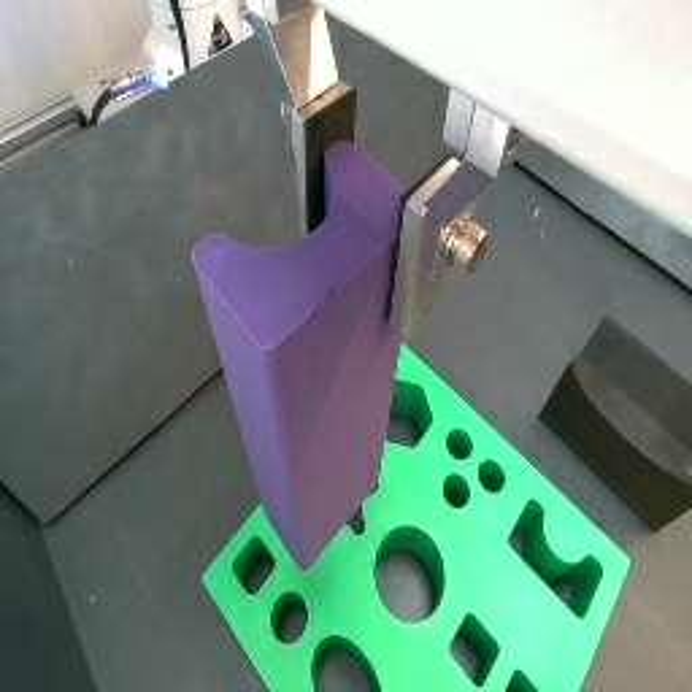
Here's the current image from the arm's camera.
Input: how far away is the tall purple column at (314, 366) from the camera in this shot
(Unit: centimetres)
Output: about 13 centimetres
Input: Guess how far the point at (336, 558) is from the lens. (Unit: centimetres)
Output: about 32 centimetres
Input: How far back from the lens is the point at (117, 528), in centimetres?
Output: about 38 centimetres
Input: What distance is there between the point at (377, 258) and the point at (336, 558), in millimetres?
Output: about 237 millimetres
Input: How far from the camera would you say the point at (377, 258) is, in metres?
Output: about 0.13 metres
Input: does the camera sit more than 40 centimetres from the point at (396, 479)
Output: no
